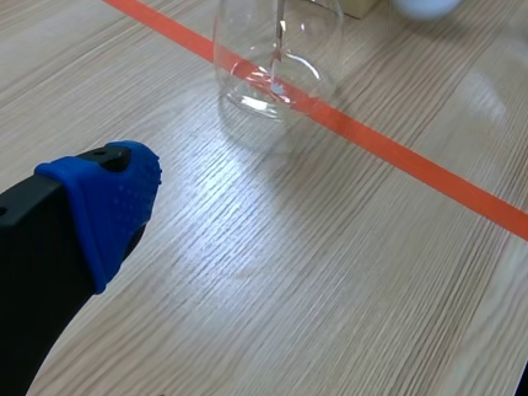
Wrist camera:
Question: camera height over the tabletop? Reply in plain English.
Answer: The camera is 26.7 centimeters above the tabletop.

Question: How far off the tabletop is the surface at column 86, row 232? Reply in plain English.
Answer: Measured up from the tabletop, the surface at column 86, row 232 is at 18.8 centimeters.

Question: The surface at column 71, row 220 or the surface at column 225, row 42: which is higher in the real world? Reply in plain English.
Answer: Of the surface at column 71, row 220 and the surface at column 225, row 42, the surface at column 71, row 220 is higher.

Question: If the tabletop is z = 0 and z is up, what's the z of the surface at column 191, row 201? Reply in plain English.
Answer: Relative to the tabletop, the height of the surface at column 191, row 201 is 0.0 centimeters.

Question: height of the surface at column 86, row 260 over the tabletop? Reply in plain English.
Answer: Relative to the tabletop, the height of the surface at column 86, row 260 is 18.2 centimeters.

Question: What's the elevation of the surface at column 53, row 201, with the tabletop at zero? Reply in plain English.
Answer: Relative to the tabletop, the height of the surface at column 53, row 201 is 19.7 centimeters.

